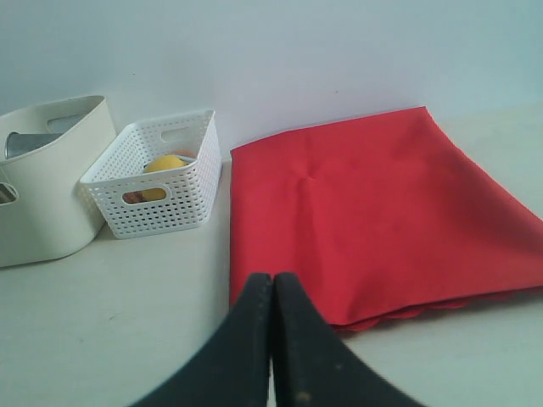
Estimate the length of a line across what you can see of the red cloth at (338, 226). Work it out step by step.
Actual span: about 29.9 cm
Edge pixels: (231, 247), (510, 195)
Span in the image = sqrt((510 - 231)^2 + (247 - 195)^2) = 284 px
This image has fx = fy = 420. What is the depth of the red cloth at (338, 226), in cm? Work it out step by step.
Distance = focal length * actual span / span in the image = 420 * 29.9 / 284 = 44.2 cm
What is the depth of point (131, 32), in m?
0.616
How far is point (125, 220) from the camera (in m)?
0.531
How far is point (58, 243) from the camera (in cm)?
51.0
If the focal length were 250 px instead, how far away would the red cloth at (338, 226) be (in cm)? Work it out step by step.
Distance = focal length * actual span / span in the image = 250 * 29.9 / 284 = 26.3 cm
